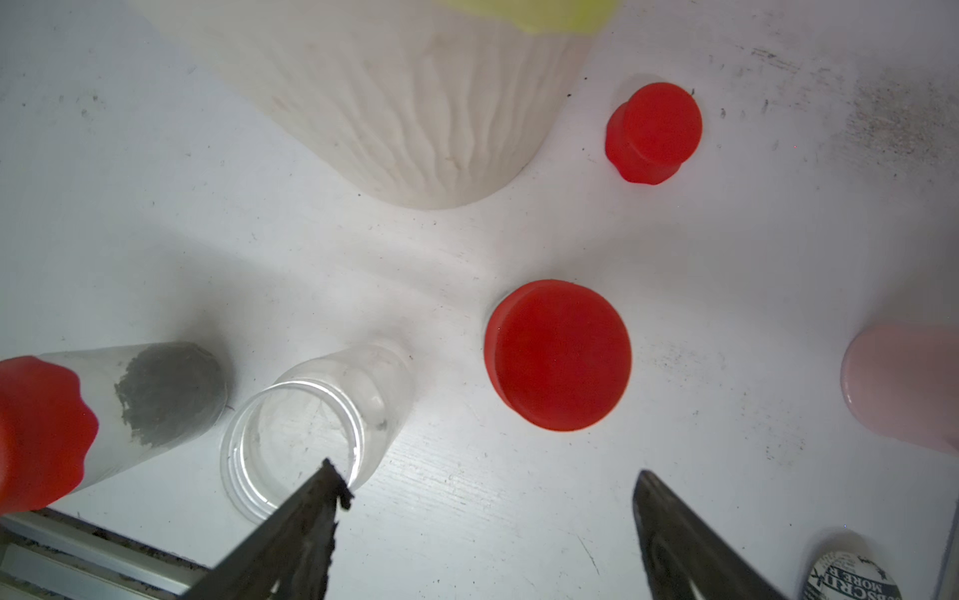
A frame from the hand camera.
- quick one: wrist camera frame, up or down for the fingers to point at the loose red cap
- Up.
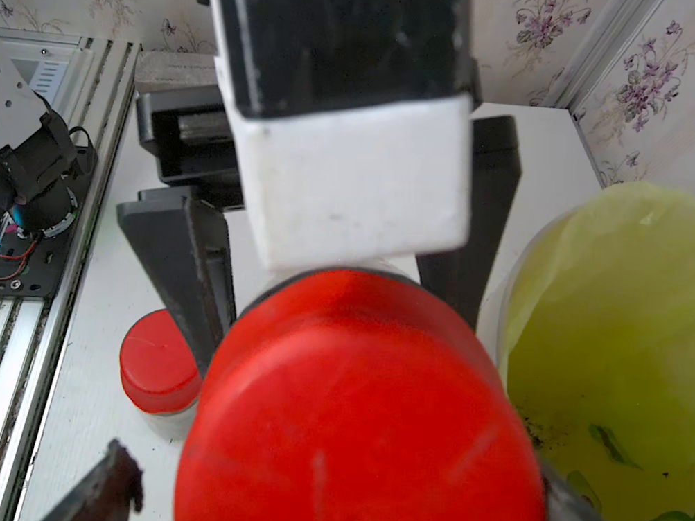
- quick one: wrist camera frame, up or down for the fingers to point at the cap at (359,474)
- Up.
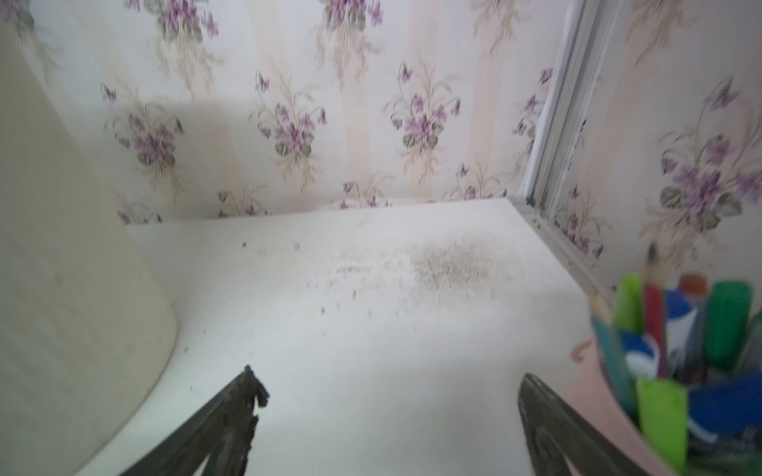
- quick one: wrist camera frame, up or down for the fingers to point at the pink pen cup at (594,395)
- Down.
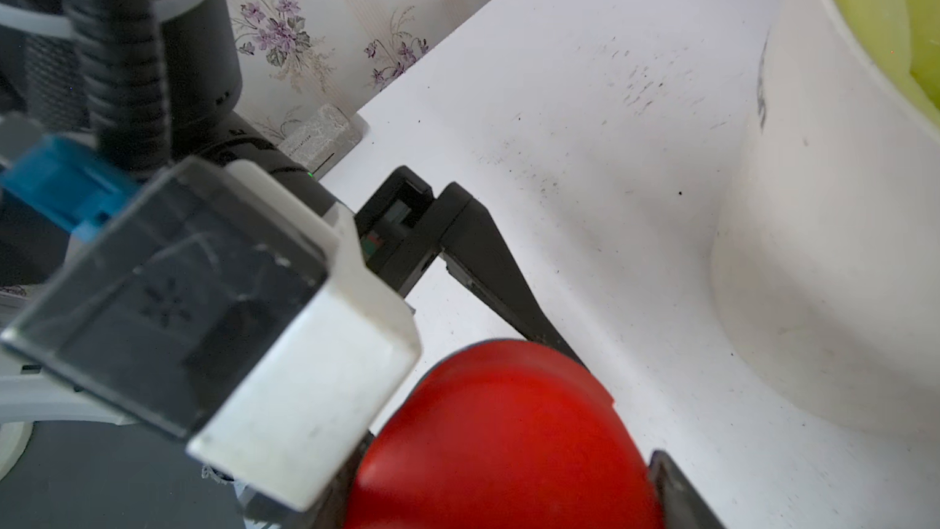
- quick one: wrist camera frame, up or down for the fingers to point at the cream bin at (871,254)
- Up.
